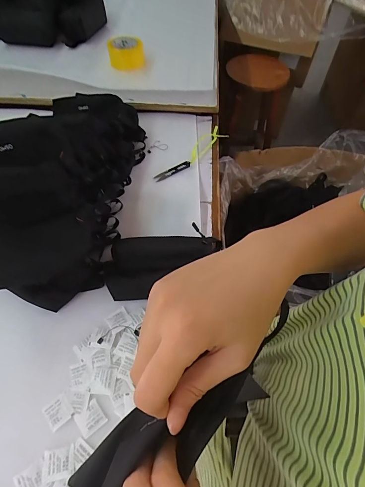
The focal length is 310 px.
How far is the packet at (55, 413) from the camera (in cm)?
47.4
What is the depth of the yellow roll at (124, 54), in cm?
96.9
